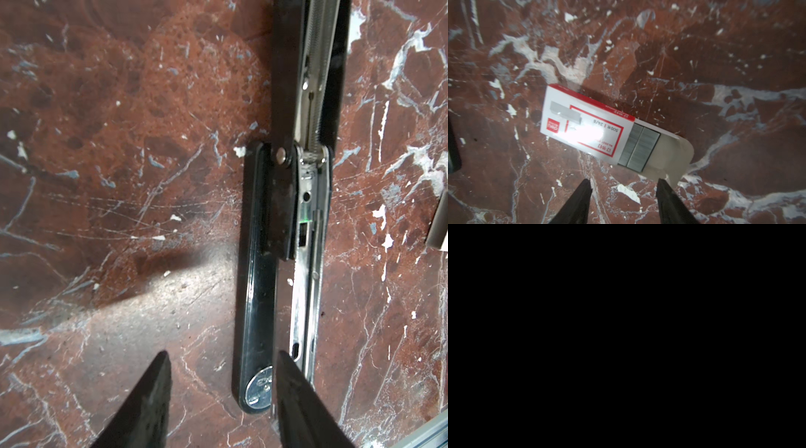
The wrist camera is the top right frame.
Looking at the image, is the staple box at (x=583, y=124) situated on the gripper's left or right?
Left, no doubt.
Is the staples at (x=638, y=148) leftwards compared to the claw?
no
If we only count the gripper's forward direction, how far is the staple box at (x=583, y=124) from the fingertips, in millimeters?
21 millimeters more.
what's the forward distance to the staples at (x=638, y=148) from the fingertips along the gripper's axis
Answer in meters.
0.015 meters along the approach axis.
